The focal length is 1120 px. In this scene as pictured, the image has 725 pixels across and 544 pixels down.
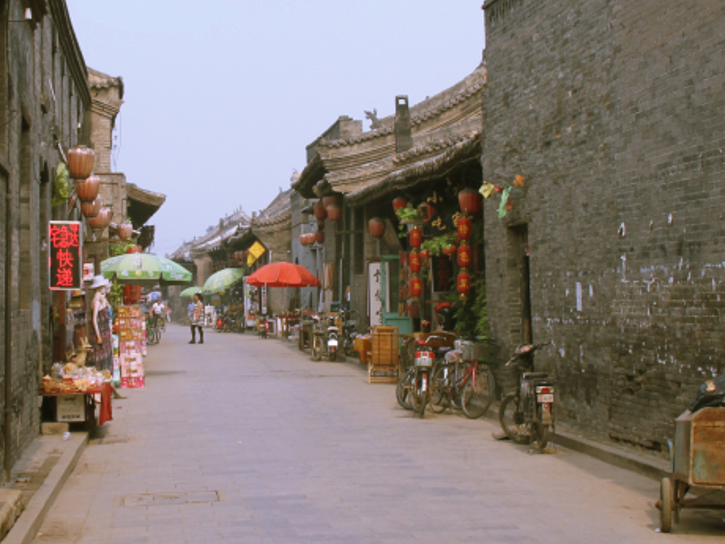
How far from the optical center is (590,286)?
13.2 m

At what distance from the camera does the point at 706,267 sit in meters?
10.3

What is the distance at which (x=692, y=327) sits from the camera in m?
10.7

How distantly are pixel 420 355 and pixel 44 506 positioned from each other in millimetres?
8677

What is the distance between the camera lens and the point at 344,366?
2772 cm

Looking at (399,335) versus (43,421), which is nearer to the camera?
(43,421)

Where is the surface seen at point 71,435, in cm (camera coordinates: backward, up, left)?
(-1374, -206, 364)

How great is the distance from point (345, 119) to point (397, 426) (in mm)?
28437

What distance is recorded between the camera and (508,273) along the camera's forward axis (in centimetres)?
1631

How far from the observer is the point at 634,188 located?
11930 mm

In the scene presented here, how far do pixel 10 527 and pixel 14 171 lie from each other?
16.2ft

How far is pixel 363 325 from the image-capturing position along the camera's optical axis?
29323 millimetres

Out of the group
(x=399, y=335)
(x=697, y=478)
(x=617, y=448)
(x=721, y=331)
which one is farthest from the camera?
(x=399, y=335)

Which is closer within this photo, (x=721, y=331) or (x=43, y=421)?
(x=721, y=331)

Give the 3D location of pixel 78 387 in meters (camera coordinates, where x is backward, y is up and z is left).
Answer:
(-14.23, -1.50, 3.69)

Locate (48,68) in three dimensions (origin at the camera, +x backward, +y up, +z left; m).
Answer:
(-16.76, 3.13, 4.84)

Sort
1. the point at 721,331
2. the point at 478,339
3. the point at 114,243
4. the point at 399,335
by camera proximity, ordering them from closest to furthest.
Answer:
the point at 721,331 → the point at 478,339 → the point at 399,335 → the point at 114,243

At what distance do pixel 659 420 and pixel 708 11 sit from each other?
3963 millimetres

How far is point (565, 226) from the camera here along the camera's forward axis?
14.0 meters

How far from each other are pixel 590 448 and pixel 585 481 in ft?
5.29

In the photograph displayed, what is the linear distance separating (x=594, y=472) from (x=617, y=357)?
4.70 feet

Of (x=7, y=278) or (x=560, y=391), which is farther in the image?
(x=560, y=391)

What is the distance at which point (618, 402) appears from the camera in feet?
41.0
